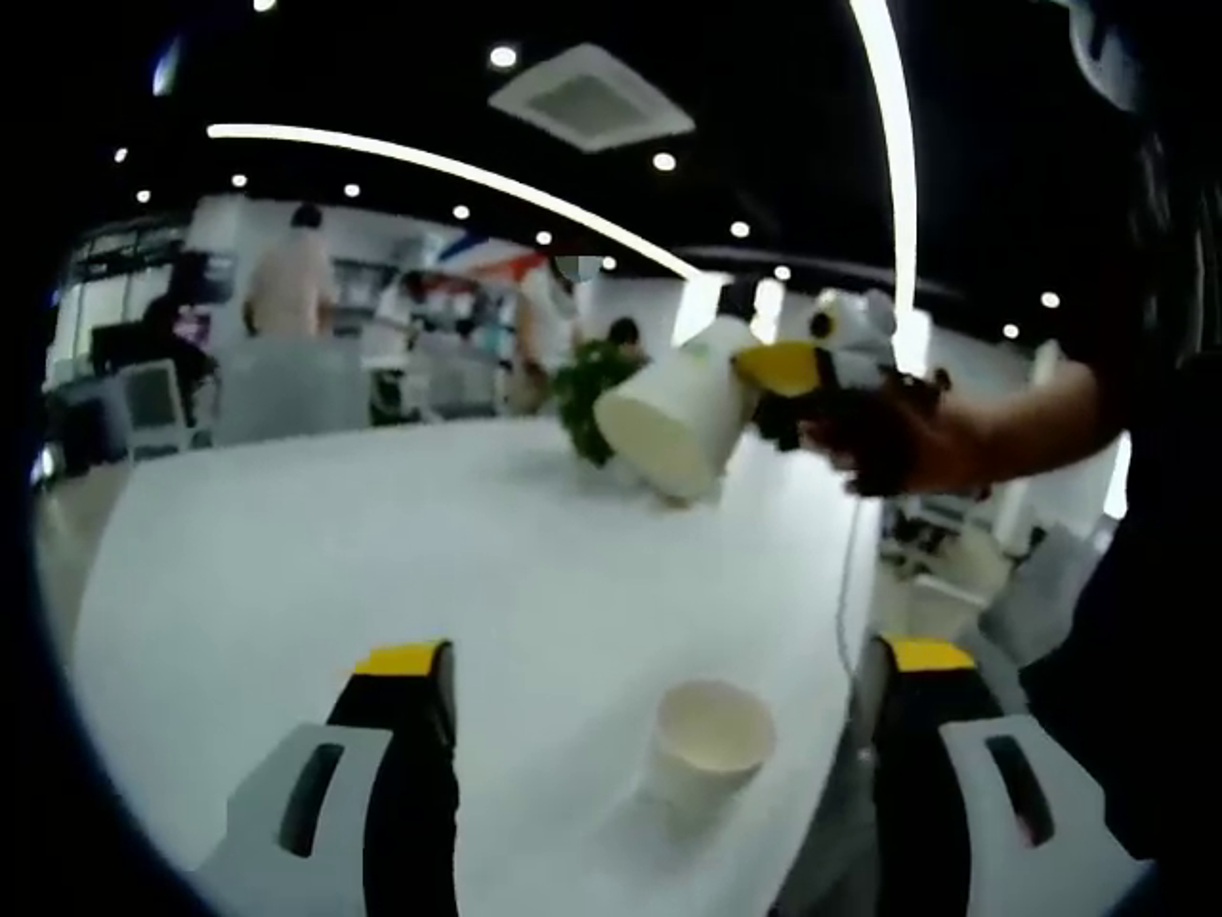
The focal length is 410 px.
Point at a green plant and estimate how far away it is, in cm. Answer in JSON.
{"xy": [600, 367], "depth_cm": 76.9}
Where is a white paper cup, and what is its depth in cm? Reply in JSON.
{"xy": [715, 734], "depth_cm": 19.5}
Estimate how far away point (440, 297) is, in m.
4.196
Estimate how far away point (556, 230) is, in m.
4.700
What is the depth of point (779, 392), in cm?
20.2
